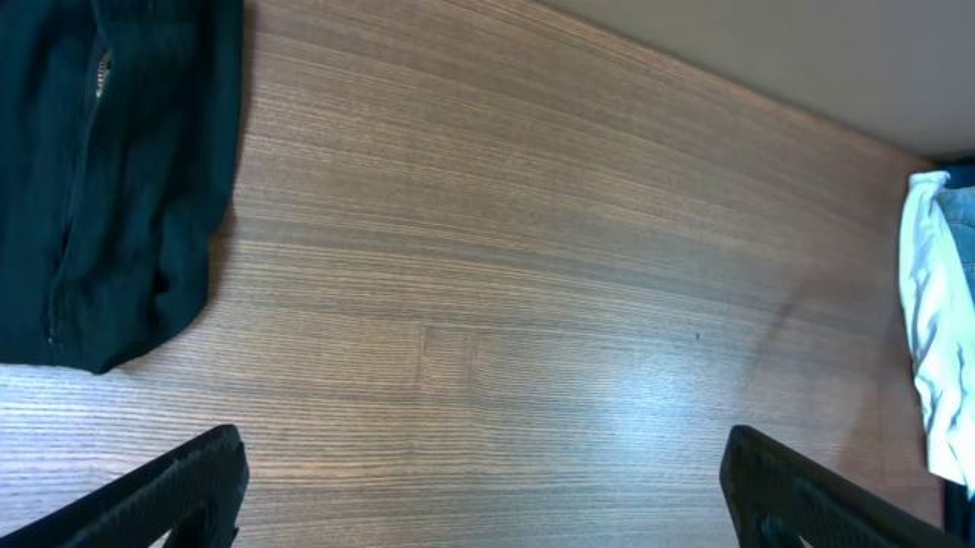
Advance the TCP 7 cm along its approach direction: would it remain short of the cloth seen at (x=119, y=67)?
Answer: Yes.
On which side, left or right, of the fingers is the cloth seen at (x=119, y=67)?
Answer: left
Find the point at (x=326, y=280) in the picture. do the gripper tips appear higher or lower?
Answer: Lower.
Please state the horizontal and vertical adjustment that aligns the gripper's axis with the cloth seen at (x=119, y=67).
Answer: 17.4 cm left and 5.9 cm up.
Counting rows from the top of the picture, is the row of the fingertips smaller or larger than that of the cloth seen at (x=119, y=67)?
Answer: Larger.
